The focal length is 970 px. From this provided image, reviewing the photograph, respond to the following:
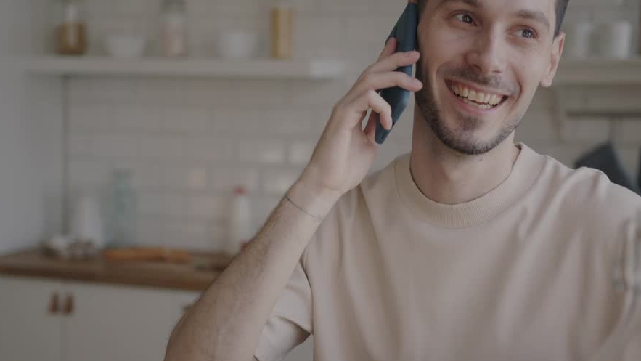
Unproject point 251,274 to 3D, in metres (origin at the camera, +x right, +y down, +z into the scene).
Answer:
(-0.12, 0.16, 1.67)

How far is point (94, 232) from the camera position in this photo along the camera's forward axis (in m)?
4.05

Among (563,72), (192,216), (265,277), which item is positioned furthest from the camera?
(192,216)

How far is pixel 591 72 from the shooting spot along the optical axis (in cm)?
337

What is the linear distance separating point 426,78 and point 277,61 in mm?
1846

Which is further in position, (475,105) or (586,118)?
(586,118)

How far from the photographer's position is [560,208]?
1774mm

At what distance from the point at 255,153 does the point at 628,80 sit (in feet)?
4.86

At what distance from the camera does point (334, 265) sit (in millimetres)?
1877

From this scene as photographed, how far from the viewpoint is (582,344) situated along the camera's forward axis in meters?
1.68

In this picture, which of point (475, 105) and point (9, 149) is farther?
point (9, 149)

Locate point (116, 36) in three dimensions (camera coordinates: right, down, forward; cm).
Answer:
(-83, -58, 393)

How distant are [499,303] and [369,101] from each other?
423 mm

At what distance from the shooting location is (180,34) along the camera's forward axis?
391 centimetres

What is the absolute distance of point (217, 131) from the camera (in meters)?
4.03

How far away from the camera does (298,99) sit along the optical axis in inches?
154

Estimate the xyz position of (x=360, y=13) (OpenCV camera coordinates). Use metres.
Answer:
(0.15, -0.65, 3.80)

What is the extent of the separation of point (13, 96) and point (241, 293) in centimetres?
258

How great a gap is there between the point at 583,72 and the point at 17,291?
2204 mm

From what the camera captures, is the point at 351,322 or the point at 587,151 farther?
the point at 587,151

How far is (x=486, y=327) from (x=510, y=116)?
39 centimetres

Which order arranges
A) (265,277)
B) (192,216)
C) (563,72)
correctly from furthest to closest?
(192,216) → (563,72) → (265,277)

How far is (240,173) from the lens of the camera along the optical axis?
4.01 m
